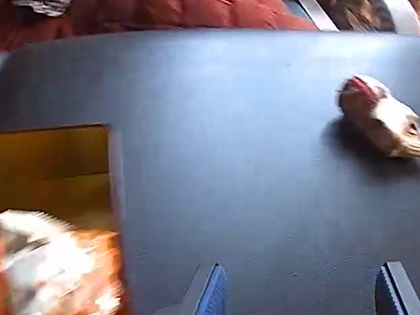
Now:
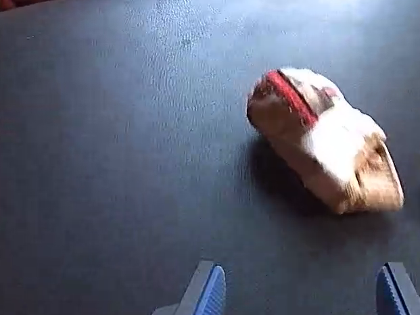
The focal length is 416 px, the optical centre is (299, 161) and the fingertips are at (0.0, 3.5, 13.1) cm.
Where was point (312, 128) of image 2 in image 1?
[376, 106]
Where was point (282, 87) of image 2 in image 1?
[359, 84]
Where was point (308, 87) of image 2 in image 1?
[373, 85]
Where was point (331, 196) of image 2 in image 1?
[387, 143]
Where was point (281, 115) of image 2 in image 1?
[359, 98]
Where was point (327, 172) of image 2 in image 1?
[386, 127]
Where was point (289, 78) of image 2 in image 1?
[362, 79]
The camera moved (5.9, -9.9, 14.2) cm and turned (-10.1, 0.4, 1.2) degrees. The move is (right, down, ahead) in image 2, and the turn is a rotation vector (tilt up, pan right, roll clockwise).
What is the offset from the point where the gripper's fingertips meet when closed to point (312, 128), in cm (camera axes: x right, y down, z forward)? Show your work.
Same point in image 1: (376, 106)
Lens distortion: small
Without the rotation = (376, 106) rotated by (10.1, -0.4, -1.2) degrees = (374, 27)
Shift in y = 27 - 128 = -101 px
Pixels from centre = 27 - 161 = -134 px
Depth = (focal length × move down - pixels from centre × move ahead) / shift = (416 × (-9.9) - (-134) × 14.2) / (-101) = (-4118.4 - (-1902.8)) / (-101) = -2215.6 / (-101) = 21.9 cm
Right of the camera = (x - centre x) × depth / focal length = (312 - 299) × 21.9 / 416 = 0.7 cm
Down from the camera = (y - centre y) × depth / focal length = (128 - 161) × 21.9 / 416 = -1.7 cm
From the fingertips = (right, down, depth) - fingertips = (0.7, -1.7, 21.9) - (0.0, 3.5, 13.1) = (0.7, -5.2, 8.8) cm
Is that point where the fingertips would close? no
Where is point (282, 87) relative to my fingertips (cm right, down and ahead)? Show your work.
Same point in image 1: (359, 84)
Lens distortion: small
Without the rotation = (359, 84) rotated by (10.1, -0.4, -1.2) degrees = (356, 4)
Shift in y = 4 - 87 = -83 px
Pixels from centre = 4 - 161 = -157 px
Depth = (focal length × move down - pixels from centre × move ahead) / shift = (416 × (-9.9) - (-157) × 14.2) / (-83) = (-4118.4 - (-2229.4)) / (-83) = -1889 / (-83) = 22.8 cm
Right of the camera = (x - centre x) × depth / focal length = (282 - 299) × 22.8 / 416 = -0.9 cm
Down from the camera = (y - centre y) × depth / focal length = (87 - 161) × 22.8 / 416 = -4.1 cm
From the fingertips = (right, down, depth) - fingertips = (-0.9, -4.1, 22.8) - (0.0, 3.5, 13.1) = (-0.9, -7.6, 9.7) cm
Is that point where the fingertips would close? no
